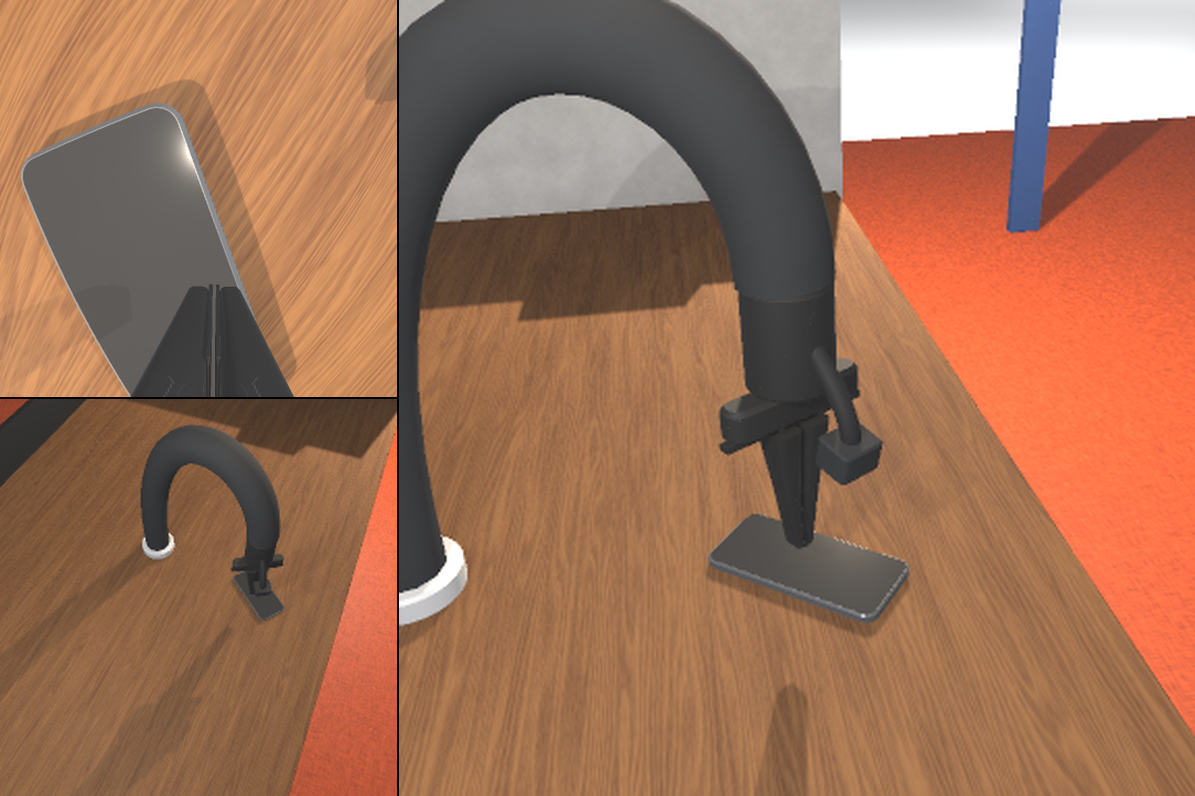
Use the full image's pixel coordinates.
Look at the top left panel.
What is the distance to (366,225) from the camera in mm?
142

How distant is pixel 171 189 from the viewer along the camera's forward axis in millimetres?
134

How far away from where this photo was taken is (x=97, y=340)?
150mm

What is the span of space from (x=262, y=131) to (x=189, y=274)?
0.063 m

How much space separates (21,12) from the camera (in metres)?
0.129

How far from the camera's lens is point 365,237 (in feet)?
0.471

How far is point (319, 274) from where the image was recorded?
0.148 meters

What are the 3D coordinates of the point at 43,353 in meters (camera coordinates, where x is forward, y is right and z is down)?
(0.164, -0.082, 0.081)

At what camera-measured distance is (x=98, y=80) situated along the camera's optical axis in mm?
134

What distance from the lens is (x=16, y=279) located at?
6.10 inches

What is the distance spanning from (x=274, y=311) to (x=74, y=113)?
0.396ft

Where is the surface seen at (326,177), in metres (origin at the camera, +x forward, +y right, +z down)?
(0.139, 0.052, -0.008)

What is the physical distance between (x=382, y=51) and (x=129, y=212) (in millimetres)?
123

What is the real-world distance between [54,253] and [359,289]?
136 millimetres
